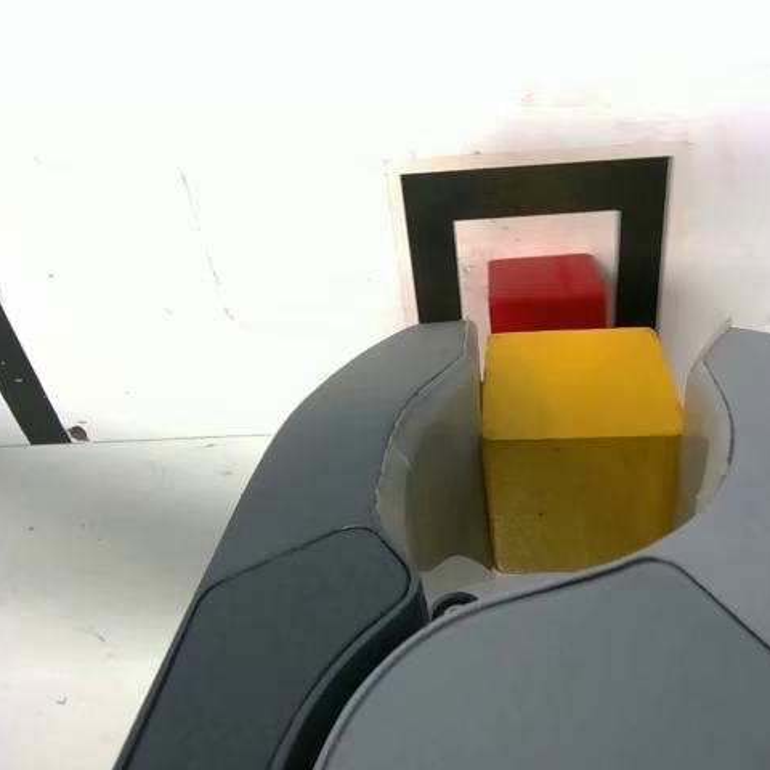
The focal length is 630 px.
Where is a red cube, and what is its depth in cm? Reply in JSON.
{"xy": [547, 294], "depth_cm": 21.2}
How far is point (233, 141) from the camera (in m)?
0.221
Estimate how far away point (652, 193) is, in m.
0.230
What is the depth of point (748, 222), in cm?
23.5
